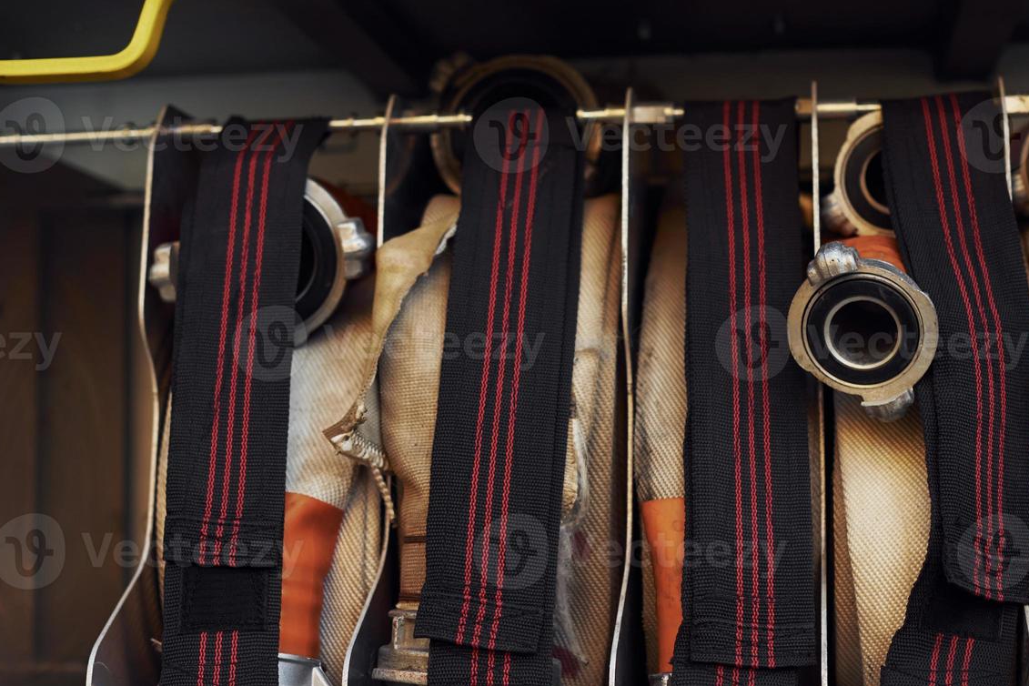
Input: From end to end, how long is the metal coupling seen at <318, 259>?
Output: roughly 14.6 centimetres
